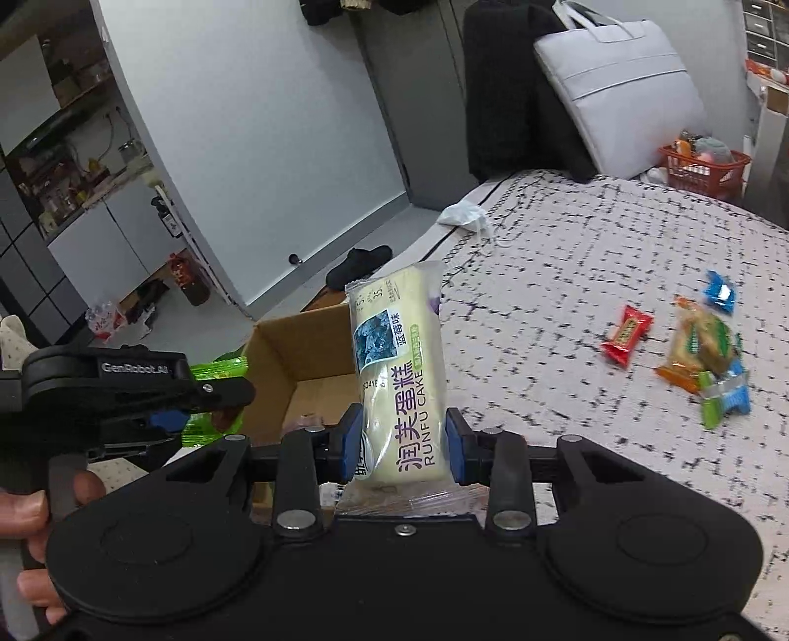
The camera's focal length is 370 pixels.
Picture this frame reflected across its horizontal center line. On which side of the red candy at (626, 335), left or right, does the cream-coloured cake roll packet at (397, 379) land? left
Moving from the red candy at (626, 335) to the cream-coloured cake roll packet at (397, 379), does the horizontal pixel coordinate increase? no
